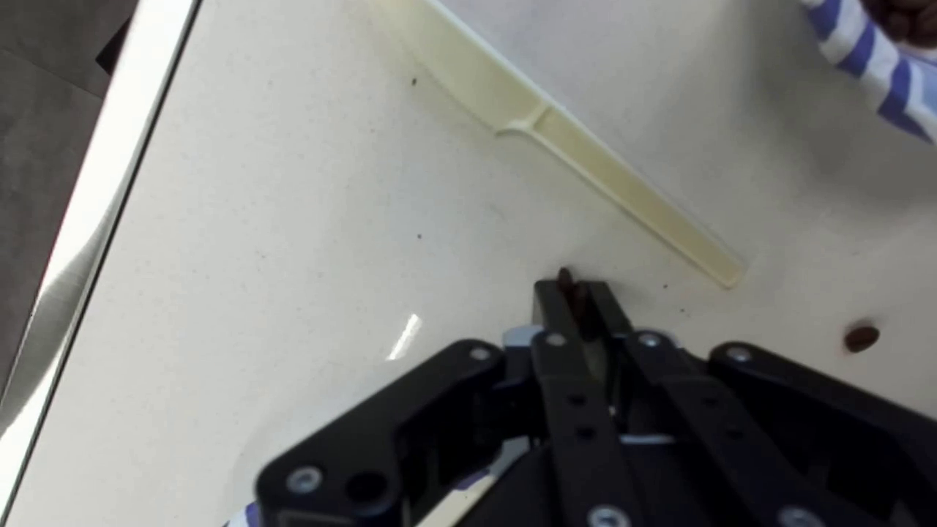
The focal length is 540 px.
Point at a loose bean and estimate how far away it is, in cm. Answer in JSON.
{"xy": [861, 337], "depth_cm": 17.8}
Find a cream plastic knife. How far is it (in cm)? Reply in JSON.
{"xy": [563, 137], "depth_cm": 15.6}
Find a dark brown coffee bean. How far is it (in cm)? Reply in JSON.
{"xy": [565, 277], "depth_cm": 16.8}
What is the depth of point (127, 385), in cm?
17.6
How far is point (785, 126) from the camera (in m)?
0.158
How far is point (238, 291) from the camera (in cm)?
16.8
